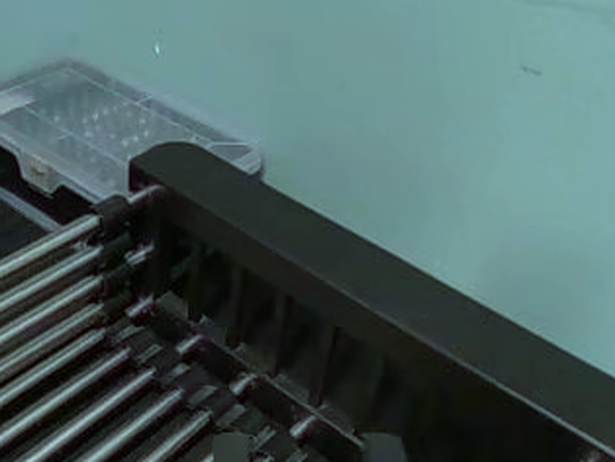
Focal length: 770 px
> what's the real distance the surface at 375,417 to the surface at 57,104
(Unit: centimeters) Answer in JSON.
{"estimate_cm": 25.3}
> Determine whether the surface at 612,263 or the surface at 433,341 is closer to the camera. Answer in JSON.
{"estimate": "surface at 433,341"}
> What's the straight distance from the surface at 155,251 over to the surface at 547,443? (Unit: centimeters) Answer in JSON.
{"estimate_cm": 18.1}
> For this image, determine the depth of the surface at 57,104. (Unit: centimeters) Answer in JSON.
{"estimate_cm": 42.5}
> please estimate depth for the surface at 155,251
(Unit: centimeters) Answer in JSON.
{"estimate_cm": 33.9}
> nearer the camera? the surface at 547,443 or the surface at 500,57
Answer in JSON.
{"estimate": "surface at 547,443"}
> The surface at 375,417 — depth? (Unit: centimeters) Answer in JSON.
{"estimate_cm": 29.6}
